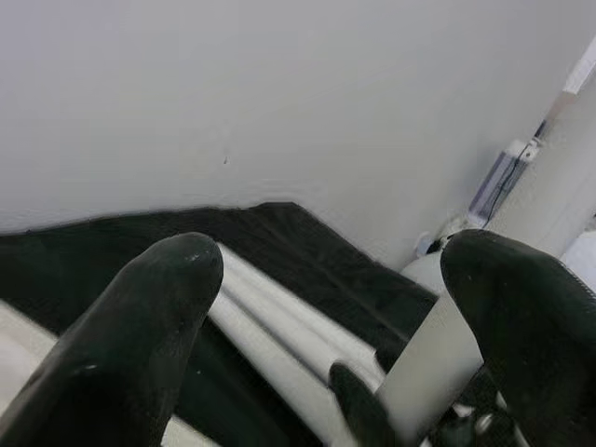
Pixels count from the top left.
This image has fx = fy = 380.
(1) At what distance from the camera does the spot at (x=572, y=204) appear?
Options: 22.6 centimeters | 9.4 centimeters | 14.6 centimeters | 6.1 centimeters
Solution: 14.6 centimeters
(2) Along the viewing direction, how far away is the spot at (x=148, y=24)?
Options: 41.0 centimeters | 19.3 centimeters
Solution: 41.0 centimeters
(3) Nearer to camera: the spot at (x=158, y=280), or the spot at (x=187, y=143)?
Options: the spot at (x=158, y=280) | the spot at (x=187, y=143)
Solution: the spot at (x=158, y=280)
(4) I'm checking: the spot at (x=142, y=93) further than 79 centimeters from the camera?
Options: No | Yes
Solution: No
(5) Estimate the camera's range to the spot at (x=548, y=386).
Options: 6.4 centimeters | 11.4 centimeters
Solution: 6.4 centimeters
